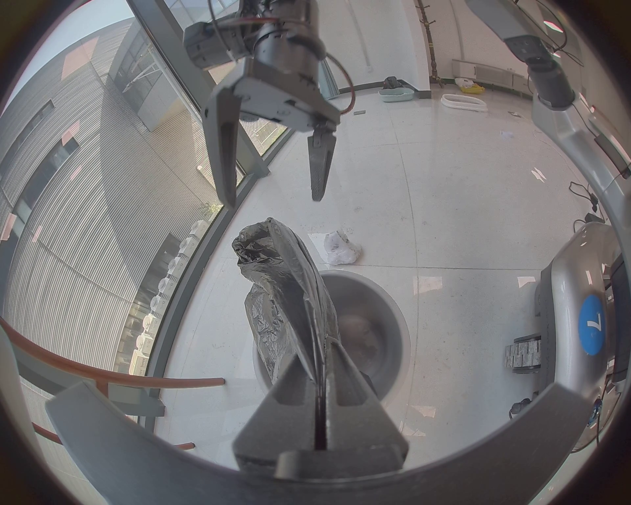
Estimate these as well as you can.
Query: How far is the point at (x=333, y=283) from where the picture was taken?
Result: 28.5 centimetres
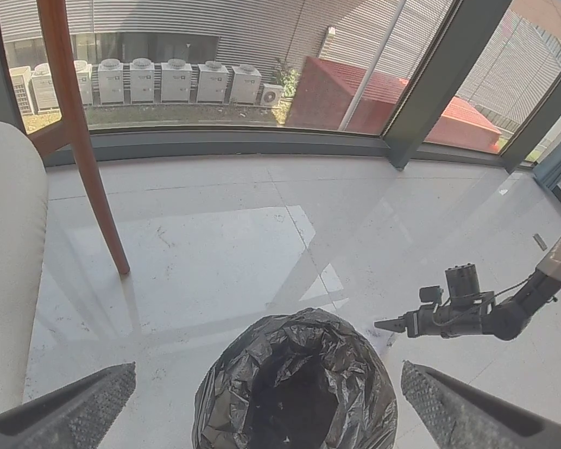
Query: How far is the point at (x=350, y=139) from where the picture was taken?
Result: 117.0 centimetres
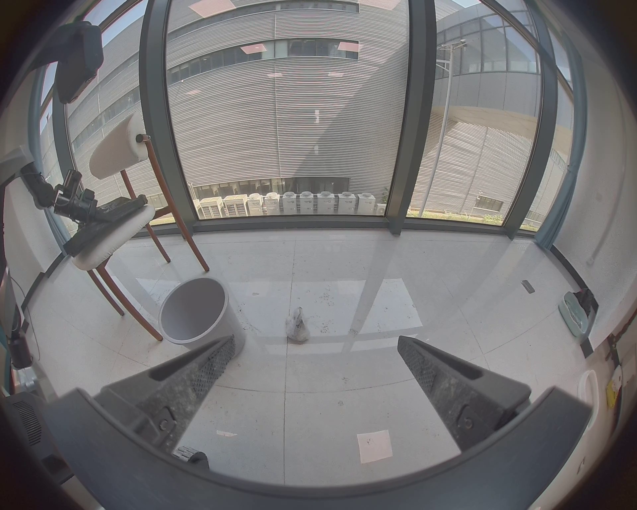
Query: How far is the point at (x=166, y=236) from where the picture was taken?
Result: 109.2 centimetres
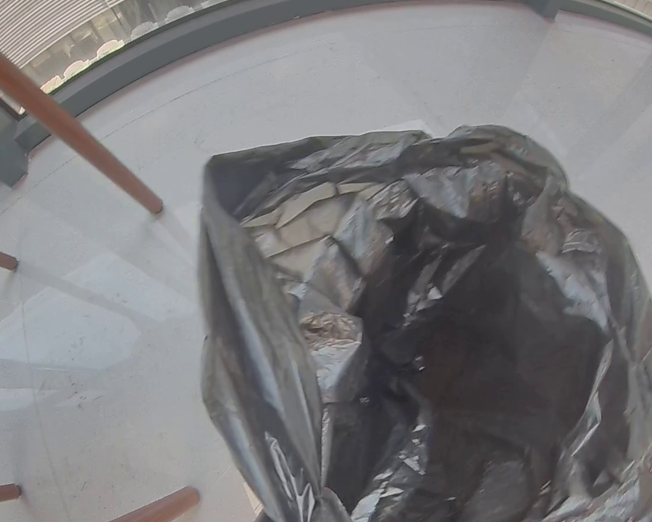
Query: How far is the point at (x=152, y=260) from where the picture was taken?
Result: 41.3 centimetres
